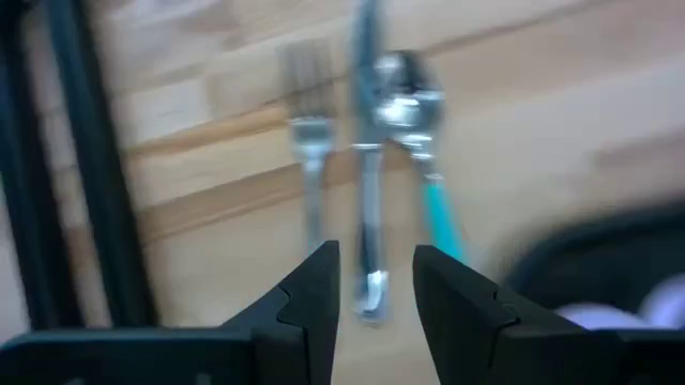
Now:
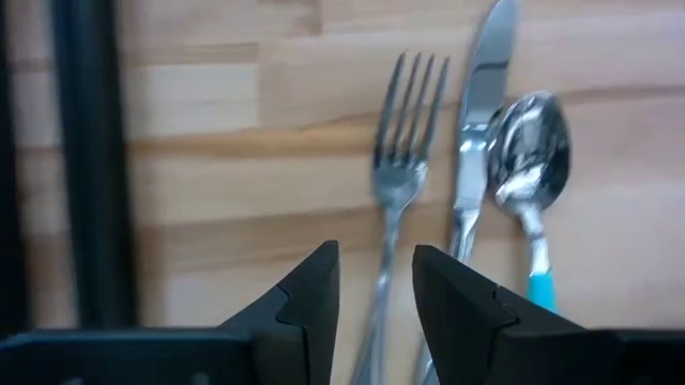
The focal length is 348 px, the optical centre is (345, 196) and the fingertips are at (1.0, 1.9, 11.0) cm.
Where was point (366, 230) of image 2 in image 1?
[296, 181]
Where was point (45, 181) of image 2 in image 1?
[70, 190]
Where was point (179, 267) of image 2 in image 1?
[169, 234]
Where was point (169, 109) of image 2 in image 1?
[147, 121]
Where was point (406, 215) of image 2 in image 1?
[323, 164]
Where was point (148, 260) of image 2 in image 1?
[147, 233]
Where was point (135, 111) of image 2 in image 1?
[123, 128]
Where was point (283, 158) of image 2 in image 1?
[229, 140]
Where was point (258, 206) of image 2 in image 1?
[218, 178]
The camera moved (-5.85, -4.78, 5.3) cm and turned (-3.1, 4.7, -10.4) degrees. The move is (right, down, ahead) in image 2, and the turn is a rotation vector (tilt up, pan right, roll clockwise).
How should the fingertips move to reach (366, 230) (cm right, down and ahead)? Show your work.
Same point in image 1: (296, 181)
Lens distortion: small
With the camera's turn undone = (296, 181) rotated by (3.1, -4.7, 10.4) degrees = (272, 150)
Parallax in x = 272 − 366 = -94 px
Pixels from centre = 272 − 345 = -73 px
Depth = (focal length × move right − pixels from centre × move ahead) / parallax = (348 × (-5.85) − (-73) × 5.3) / (-94) = (-2035.8 − (-386.9)) / (-94) = -1648.9 / (-94) = 17.5 cm
Right of the camera = (x − centre x) × depth / focal length = (366 − 345) × 17.5 / 348 = 1.1 cm
Down from the camera = (y − centre y) × depth / focal length = (230 − 196) × 17.5 / 348 = 1.7 cm
From the fingertips = (right, down, depth) − fingertips = (1.1, 1.7, 17.5) − (1.0, 1.9, 11.0) = (0.1, -0.2, 6.5) cm
If I closed now, would that point be between the fingertips? no
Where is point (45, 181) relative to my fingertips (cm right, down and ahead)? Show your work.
Same point in image 1: (70, 190)
Lens distortion: small
With the camera's turn undone = (70, 190) rotated by (3.1, -4.7, 10.4) degrees = (26, 114)
Parallax in y = 114 − 181 = -67 px
Pixels from centre = 114 − 196 = -82 px
Depth = (focal length × move down − pixels from centre × move ahead) / parallax = (348 × (-4.78) − (-82) × 5.3) / (-67) = (-1663.44 − (-434.6)) / (-67) = -1228.84 / (-67) = 18.3 cm
Right of the camera ≈ -16.0 cm
Down from the camera ≈ -0.8 cm
From the fingertips = (right, down, depth) − fingertips = (-16.0, -0.8, 18.3) − (1.0, 1.9, 11.0) = (-17.0, -2.7, 7.3) cm
If I closed now, would that point be between the fingertips? no
